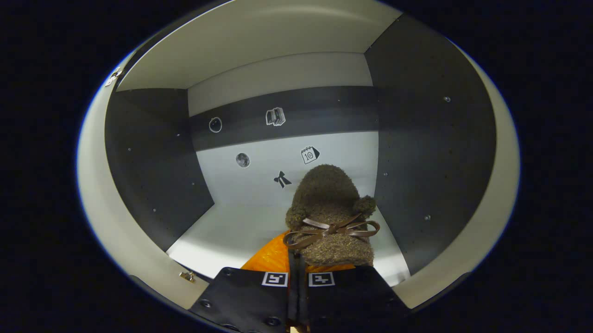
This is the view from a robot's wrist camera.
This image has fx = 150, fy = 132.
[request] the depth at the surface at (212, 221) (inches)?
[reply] The depth is 13.0 in.
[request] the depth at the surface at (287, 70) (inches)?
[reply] The depth is 10.2 in.
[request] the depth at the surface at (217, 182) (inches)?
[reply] The depth is 15.5 in.
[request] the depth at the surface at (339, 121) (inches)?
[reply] The depth is 11.6 in.
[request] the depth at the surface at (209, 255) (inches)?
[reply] The depth is 8.3 in.
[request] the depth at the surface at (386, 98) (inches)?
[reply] The depth is 8.3 in.
